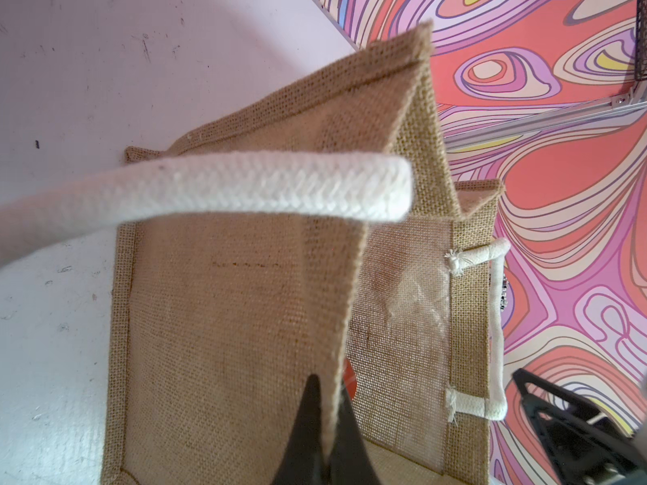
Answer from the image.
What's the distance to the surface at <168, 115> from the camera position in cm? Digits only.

24.8

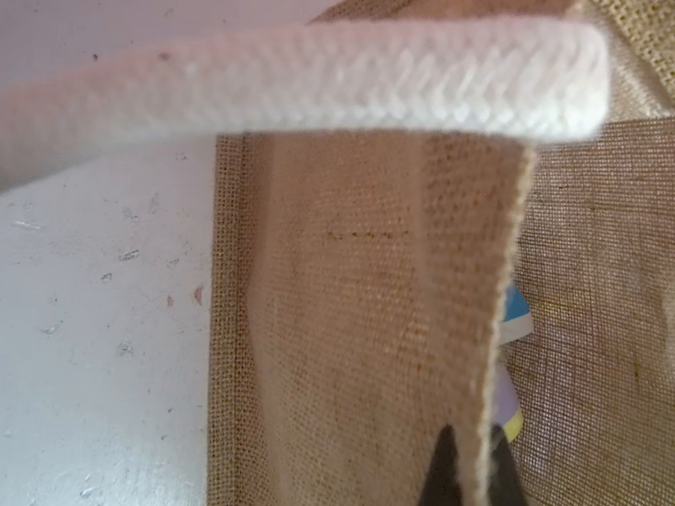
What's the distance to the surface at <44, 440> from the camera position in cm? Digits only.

25.3

